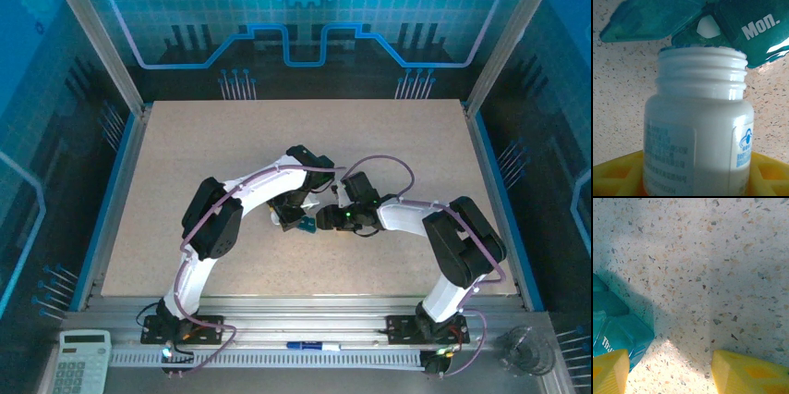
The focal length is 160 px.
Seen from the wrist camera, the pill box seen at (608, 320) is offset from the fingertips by 43 mm to the left.
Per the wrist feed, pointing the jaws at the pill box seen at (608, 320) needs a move up.
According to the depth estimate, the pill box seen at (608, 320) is 108 mm from the camera.
